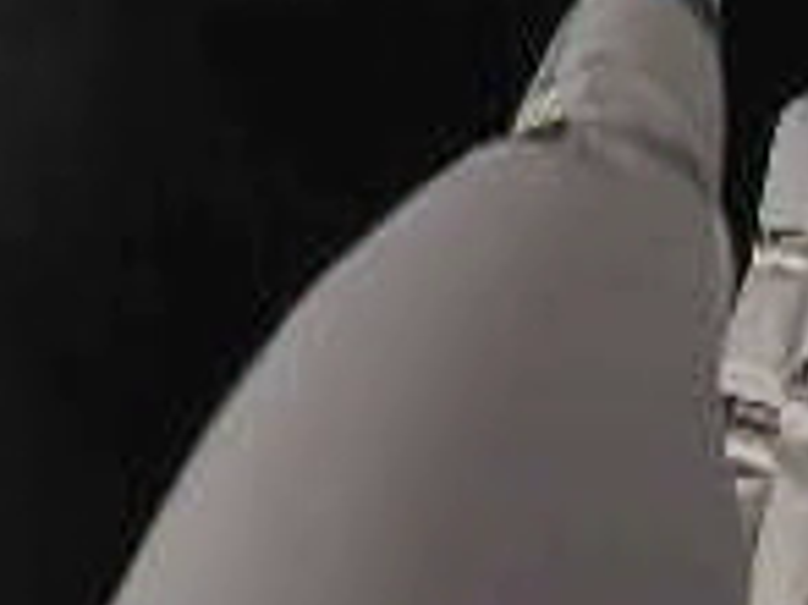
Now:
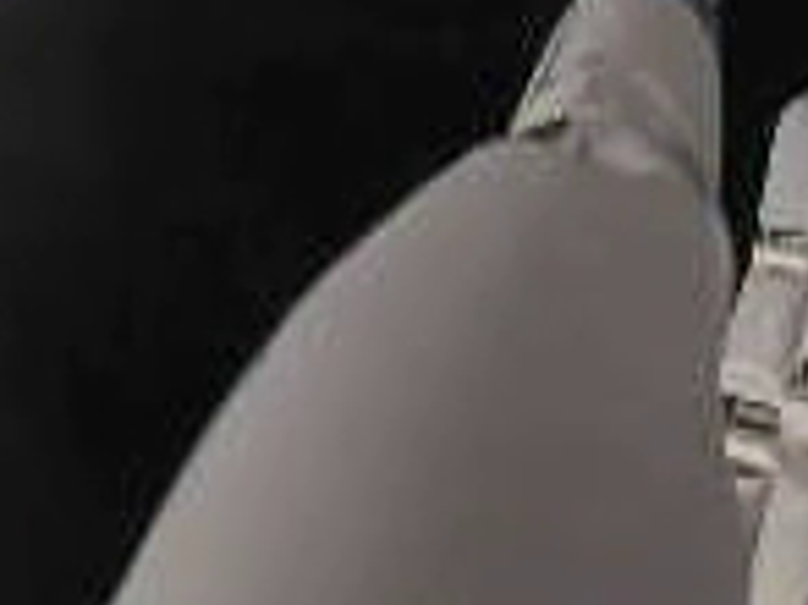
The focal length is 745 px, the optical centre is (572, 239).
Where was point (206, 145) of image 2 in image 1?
[189, 95]
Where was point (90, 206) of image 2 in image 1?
[75, 161]
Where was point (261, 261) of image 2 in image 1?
[247, 206]
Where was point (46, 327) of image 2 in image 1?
[34, 283]
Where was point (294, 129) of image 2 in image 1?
[277, 74]
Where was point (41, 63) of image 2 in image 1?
[21, 22]
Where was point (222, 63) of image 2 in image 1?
[204, 12]
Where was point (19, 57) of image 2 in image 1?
out of view
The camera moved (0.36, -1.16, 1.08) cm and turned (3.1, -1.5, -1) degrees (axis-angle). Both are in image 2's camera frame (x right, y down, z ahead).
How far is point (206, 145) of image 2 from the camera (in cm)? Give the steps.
In image 1: (189, 95)
Lens distortion: too large to triangulate
Depth by eye ≈ 83.2 cm
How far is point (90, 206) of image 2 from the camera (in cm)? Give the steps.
In image 1: (75, 161)
Lens distortion: too large to triangulate
Depth by eye ≈ 85.2 cm
